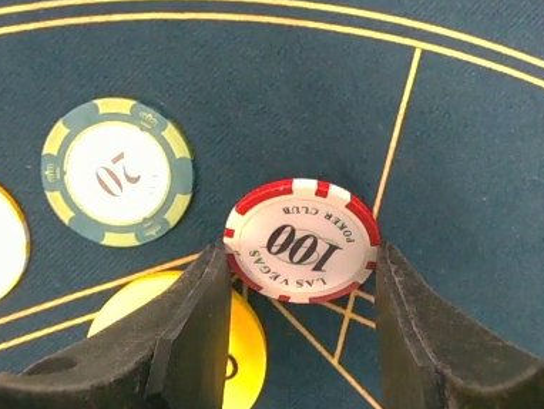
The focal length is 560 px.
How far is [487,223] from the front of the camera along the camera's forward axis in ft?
0.50

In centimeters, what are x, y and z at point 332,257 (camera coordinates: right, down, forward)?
(1.6, 1.4, 14.4)

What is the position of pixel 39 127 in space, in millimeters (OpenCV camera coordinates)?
(-61, -20, 153)

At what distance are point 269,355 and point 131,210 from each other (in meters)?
0.06

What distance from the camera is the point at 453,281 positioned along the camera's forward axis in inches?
6.18

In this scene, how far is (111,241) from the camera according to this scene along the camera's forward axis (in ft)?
0.52

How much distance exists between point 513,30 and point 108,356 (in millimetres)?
124

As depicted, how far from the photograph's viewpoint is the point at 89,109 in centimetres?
15.0

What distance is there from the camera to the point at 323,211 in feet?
0.45

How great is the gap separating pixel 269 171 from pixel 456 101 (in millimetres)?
54

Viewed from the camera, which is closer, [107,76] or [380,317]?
[380,317]

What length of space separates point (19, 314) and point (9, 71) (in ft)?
0.22

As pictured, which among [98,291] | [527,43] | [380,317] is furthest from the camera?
[98,291]

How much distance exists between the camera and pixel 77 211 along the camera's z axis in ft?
0.51

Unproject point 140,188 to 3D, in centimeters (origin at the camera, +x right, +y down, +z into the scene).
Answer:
(-3.5, -0.4, 15.4)

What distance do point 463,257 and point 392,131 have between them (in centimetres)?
4.2

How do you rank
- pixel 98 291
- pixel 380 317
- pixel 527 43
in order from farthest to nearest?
pixel 98 291, pixel 527 43, pixel 380 317

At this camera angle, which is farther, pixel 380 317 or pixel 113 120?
pixel 113 120

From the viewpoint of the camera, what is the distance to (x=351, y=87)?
0.14 metres

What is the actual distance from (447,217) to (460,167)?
0.01 m

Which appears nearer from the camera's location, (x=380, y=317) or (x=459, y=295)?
(x=380, y=317)

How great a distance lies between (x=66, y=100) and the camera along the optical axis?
15.1cm

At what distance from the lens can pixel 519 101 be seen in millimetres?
144
